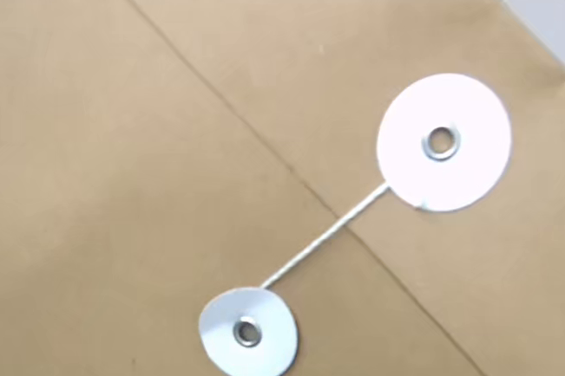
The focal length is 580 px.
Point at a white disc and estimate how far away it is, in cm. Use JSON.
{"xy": [448, 138], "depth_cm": 12.2}
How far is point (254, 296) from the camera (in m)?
0.141
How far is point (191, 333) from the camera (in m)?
0.149
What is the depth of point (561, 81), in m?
0.111
